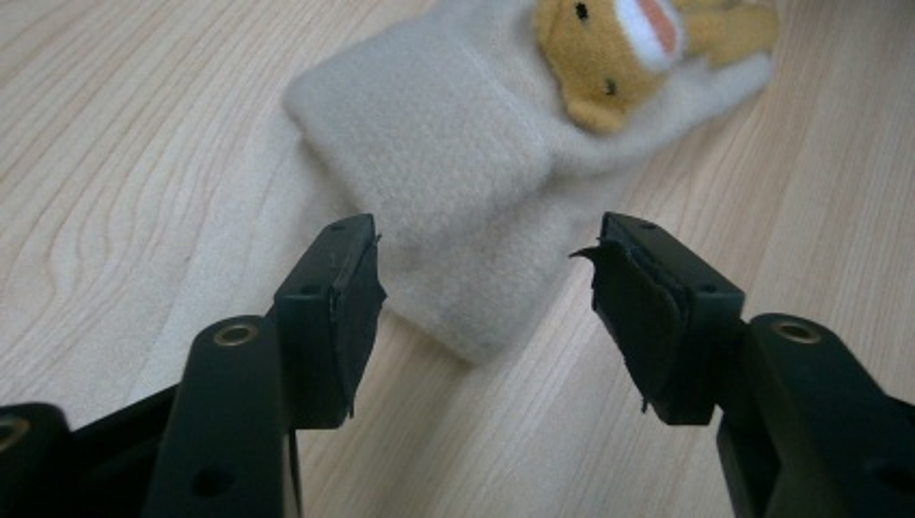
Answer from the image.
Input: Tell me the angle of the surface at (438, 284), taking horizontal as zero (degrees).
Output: 11°
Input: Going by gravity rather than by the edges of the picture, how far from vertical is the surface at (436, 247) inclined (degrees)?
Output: 45°
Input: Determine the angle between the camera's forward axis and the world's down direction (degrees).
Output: 18°
